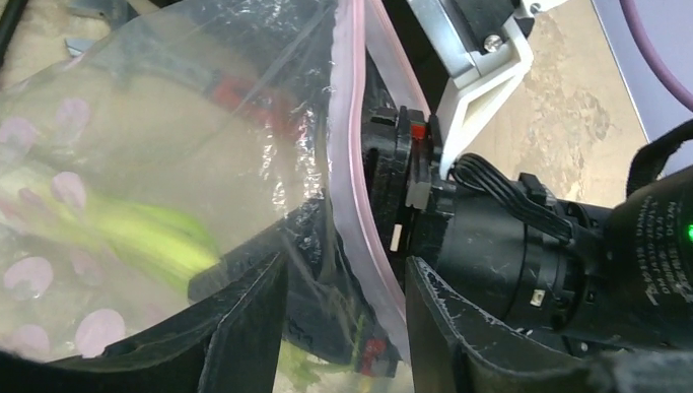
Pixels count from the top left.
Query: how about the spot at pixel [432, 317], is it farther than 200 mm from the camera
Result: no
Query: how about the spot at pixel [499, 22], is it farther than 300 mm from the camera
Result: no
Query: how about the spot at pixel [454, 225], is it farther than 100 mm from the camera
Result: yes
